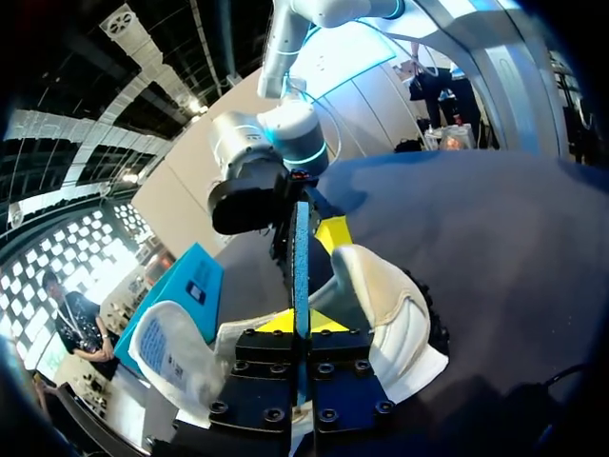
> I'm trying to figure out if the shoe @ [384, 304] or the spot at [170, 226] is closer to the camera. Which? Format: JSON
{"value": "shoe @ [384, 304]"}
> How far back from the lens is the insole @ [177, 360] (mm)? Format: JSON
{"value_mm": 94}
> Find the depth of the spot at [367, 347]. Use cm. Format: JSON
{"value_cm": 7.2}
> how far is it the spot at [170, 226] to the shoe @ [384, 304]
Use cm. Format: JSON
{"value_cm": 277.3}
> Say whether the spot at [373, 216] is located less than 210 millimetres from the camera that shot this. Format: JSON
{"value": false}
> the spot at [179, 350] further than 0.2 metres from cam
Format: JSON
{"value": false}
